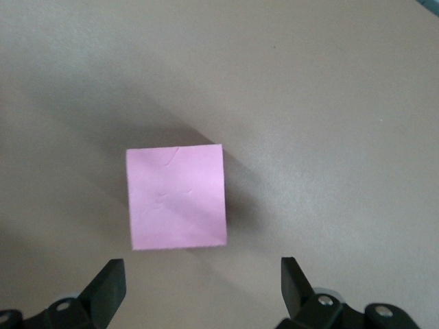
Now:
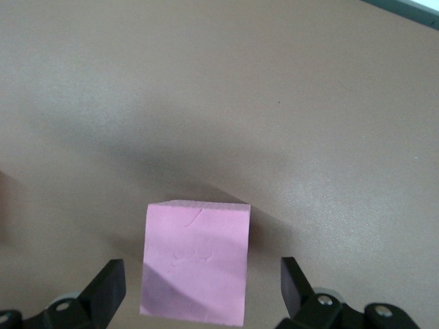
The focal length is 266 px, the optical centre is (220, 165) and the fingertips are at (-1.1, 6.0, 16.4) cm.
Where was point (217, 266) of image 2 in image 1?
[198, 198]
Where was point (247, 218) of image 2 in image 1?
[221, 151]
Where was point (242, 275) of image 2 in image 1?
[221, 203]
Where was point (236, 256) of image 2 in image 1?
[214, 185]
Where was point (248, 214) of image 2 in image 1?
[221, 148]
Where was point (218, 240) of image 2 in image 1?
[196, 174]
